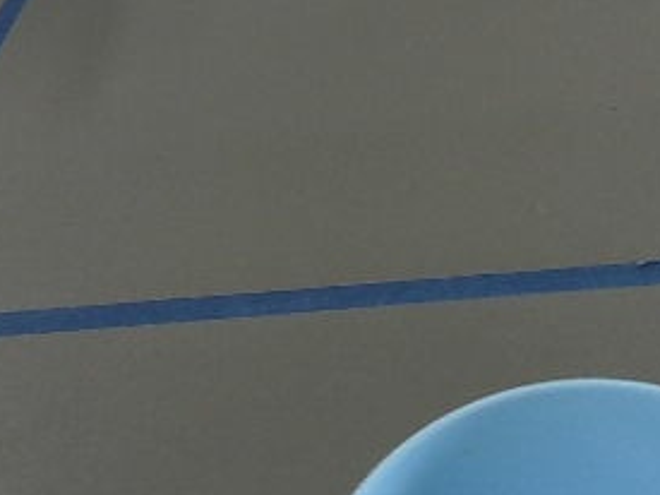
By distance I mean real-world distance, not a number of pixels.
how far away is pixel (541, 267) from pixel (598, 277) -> 17 mm
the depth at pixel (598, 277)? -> 311 mm
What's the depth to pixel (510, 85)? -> 391 mm
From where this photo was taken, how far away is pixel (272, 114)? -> 397 mm
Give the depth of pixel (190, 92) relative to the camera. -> 416 mm
